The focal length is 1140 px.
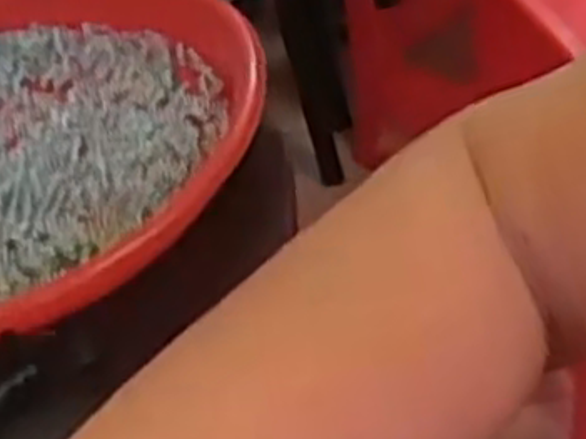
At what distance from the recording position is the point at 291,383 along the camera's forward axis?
28.7 cm

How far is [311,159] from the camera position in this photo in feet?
5.74

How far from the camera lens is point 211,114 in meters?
0.49

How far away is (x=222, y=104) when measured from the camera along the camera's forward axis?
498 mm

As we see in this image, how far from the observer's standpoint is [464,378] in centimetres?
31.7

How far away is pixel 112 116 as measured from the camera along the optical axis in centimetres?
50.1

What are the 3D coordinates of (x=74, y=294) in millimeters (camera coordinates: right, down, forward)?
(-76, 27, 415)

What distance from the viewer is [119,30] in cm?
56.4

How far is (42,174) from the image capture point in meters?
0.48

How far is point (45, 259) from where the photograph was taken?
1.464 feet
